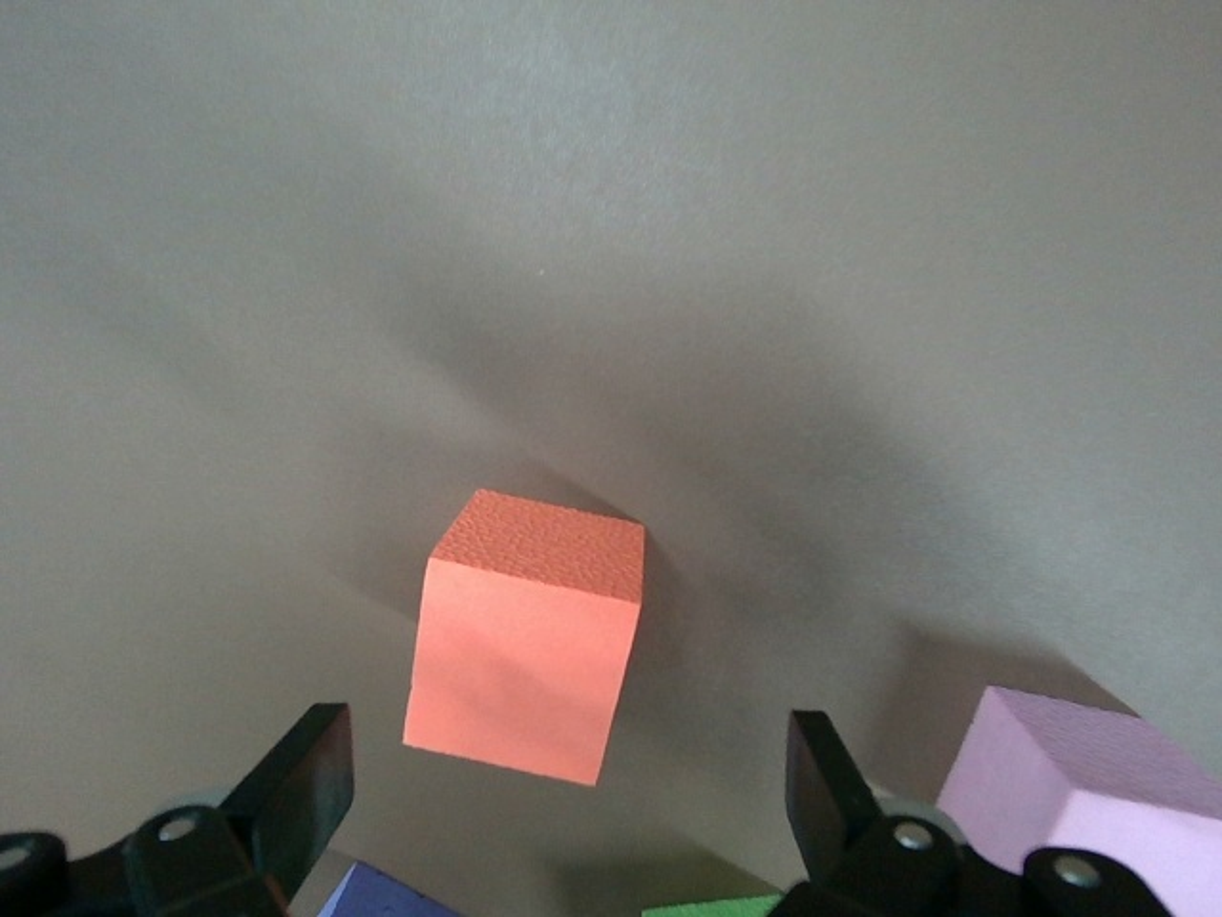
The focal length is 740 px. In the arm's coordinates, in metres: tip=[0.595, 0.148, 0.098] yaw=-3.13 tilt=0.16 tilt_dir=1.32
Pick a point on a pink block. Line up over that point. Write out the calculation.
Pink block: at (531, 583)
Where the gripper would land: (587, 645)
Error right in the picture ≈ -0.016 m
Error up in the picture ≈ 0.019 m
Picture right, in the arm's axes = (cos(yaw), sin(yaw)) = (cos(-3.13), sin(-3.13)) = (-1.000, -0.012)
Picture up, in the arm's axes = (-sin(yaw), cos(yaw)) = (0.012, -1.000)
Move = error right * picture right + error up * picture up = -0.016 * (-1.000, -0.012) + 0.019 * (0.012, -1.000) = (0.016, -0.019) m
Goal = tip + move = (0.595, 0.148) + (0.016, -0.019) = (0.611, 0.129) m
Length of the move = sqrt(0.016^2 + (-0.019)^2) = 0.025 m
Lined up already (within 0.02 m)? 0.025 >= 0.02, so no
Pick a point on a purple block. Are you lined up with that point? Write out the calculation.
Purple block: at (363, 889)
Where the gripper would land: (587, 645)
Error right in the picture ≈ -0.101 m
Error up in the picture ≈ -0.139 m
Picture right, in the arm's axes = (cos(yaw), sin(yaw)) = (cos(-3.13), sin(-3.13)) = (-1.000, -0.012)
Picture up, in the arm's axes = (-sin(yaw), cos(yaw)) = (0.012, -1.000)
Move = error right * picture right + error up * picture up = -0.101 * (-1.000, -0.012) + (-0.139) * (0.012, -1.000) = (0.099, 0.140) m
Goal = tip + move = (0.595, 0.148) + (0.099, 0.140) = (0.694, 0.288) m
Length of the move = sqrt(0.099^2 + 0.140^2) = 0.171 m
Lined up (within 0.02 m)? 0.171 >= 0.02, so no
